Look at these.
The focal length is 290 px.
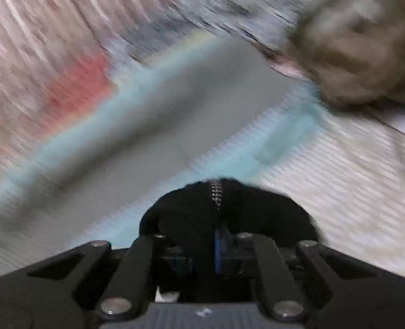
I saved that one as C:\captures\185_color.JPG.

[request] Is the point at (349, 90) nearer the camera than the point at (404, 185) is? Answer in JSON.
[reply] {"result": false}
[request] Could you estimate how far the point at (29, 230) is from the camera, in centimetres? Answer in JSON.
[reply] {"result_cm": 47.7}
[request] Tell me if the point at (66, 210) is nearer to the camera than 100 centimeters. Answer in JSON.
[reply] {"result": true}
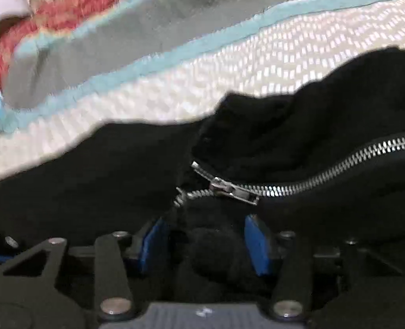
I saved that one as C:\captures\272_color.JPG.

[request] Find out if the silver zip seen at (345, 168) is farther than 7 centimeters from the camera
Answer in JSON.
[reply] {"result": true}
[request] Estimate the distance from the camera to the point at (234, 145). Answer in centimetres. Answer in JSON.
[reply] {"result_cm": 17.2}
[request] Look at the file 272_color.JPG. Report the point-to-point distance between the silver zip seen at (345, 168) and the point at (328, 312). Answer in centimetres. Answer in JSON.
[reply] {"result_cm": 8.9}
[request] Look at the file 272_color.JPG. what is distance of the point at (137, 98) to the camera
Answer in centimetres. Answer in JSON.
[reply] {"result_cm": 45.6}
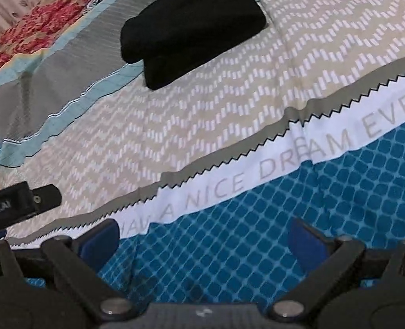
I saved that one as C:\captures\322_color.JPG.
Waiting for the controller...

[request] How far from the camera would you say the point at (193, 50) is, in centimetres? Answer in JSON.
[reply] {"result_cm": 37.5}
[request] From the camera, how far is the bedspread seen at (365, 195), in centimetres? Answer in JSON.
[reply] {"result_cm": 16.4}
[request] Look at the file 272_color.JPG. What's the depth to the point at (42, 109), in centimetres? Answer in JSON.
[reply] {"result_cm": 71.3}
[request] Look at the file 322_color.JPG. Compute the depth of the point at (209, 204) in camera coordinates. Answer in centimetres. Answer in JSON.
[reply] {"result_cm": 23.9}
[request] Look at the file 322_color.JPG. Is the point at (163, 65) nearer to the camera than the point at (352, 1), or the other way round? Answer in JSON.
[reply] {"result": "point at (352, 1)"}
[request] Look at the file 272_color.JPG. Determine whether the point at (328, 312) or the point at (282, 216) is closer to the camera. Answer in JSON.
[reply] {"result": "point at (328, 312)"}
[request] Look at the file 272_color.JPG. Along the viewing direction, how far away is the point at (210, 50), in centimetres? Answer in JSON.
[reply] {"result_cm": 46.6}
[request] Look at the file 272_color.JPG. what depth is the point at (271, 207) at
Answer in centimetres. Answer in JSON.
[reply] {"result_cm": 14.9}
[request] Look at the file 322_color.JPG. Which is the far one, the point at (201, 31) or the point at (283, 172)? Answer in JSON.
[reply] {"result": "point at (201, 31)"}
